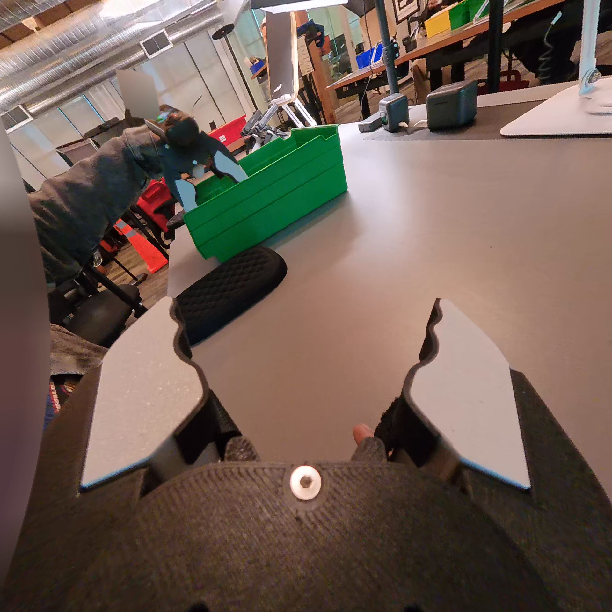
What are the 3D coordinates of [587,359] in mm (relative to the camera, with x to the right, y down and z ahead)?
(165, 31, 151)

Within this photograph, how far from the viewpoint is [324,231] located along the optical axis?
39.4 cm

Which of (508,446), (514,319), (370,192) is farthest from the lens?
(370,192)

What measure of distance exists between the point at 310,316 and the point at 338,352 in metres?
0.06

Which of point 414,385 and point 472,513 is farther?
point 414,385

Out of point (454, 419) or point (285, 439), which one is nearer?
point (454, 419)

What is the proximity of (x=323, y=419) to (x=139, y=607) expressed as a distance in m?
0.16

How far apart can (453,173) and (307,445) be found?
39.5cm

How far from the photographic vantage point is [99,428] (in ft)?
0.21

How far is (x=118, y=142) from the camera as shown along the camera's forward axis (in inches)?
16.49

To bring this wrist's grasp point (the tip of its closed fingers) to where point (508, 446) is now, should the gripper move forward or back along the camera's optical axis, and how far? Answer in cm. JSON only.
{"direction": "back", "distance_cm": 8.4}

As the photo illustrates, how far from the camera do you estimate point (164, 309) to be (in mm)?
106

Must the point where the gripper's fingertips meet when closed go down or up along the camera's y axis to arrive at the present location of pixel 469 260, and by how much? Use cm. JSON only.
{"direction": "up", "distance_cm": 3.4}

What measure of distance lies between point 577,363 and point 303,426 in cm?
17.5

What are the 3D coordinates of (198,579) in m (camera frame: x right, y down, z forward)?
(-0.016, 0.041, 0.039)

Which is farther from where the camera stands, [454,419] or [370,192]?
[370,192]

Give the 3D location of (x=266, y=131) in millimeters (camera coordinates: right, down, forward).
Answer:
(-157, -700, 1029)

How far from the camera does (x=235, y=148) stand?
1.72 metres

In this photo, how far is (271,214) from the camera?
428 mm

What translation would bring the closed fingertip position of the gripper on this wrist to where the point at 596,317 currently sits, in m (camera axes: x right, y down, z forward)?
(0.186, 0.016, 0.020)

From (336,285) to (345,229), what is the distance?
4.85 inches

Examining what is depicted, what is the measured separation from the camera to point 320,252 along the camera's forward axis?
1.164 ft

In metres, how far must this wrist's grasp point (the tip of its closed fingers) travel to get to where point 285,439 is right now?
0.12

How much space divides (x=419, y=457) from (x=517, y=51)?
7.340 feet

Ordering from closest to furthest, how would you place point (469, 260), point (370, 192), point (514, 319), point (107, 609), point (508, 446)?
1. point (107, 609)
2. point (508, 446)
3. point (514, 319)
4. point (469, 260)
5. point (370, 192)

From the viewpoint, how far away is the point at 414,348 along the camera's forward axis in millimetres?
198

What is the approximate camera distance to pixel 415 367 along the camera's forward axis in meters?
0.08
